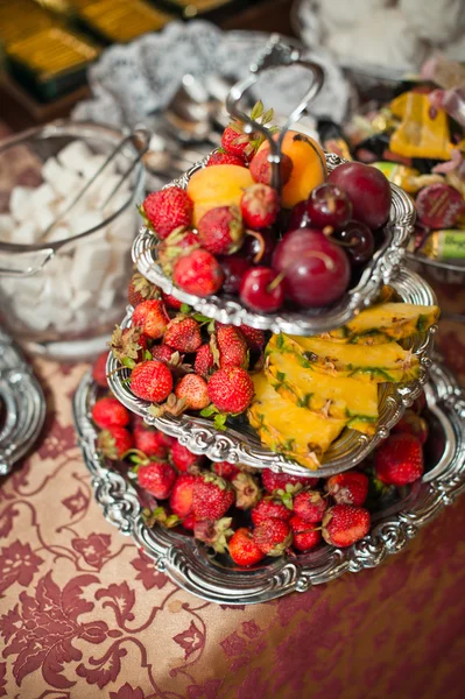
Estimate the distance from the camera to the surface at (212, 197). Measure in meters. Roughly is fine. Answer in a sentence.
Looking through the camera, the surface at (212, 197) is about 0.65 metres away.
Tell me the distance from the viewpoint to the silver serving tray @ (249, 440). Measure in meters. Roughly is fine. Answer in a sentence.
The depth of the silver serving tray @ (249, 440) is 0.71 metres.
Which is further into the scene, the yellow pineapple wedge @ (322, 390) or the surface at (458, 418)? Answer in a sentence.
Looking at the yellow pineapple wedge @ (322, 390) and the surface at (458, 418), the one further back is the surface at (458, 418).
What is the direct line distance between the yellow pineapple wedge @ (322, 390) and the silver serving tray @ (249, 440) in meters? Roughly is fine. Answer in a sentence.
The yellow pineapple wedge @ (322, 390) and the silver serving tray @ (249, 440) sit about 0.06 metres from each other.
Are the camera and the yellow fruit piece @ (290, 425) separated by more than 0.4 metres? Write 1 for yes and 0 for no.
1
Estimate the camera's range to the pineapple slice @ (353, 359). Measure in meters. Roughly is fine. Answer in a sentence.
The camera sees the pineapple slice @ (353, 359) at a depth of 0.69 metres.
Measure the yellow fruit piece @ (290, 425) to the surface at (212, 197), straight line. Measure in meters. Roughly is fine. Answer in a sentence.
Taking depth into account, the yellow fruit piece @ (290, 425) and the surface at (212, 197) are 0.17 metres apart.
What depth does the camera see the surface at (246, 576) at in meters? Roughly is fine. Answer in a sentence.
In camera coordinates, the surface at (246, 576) has a depth of 0.76 metres.
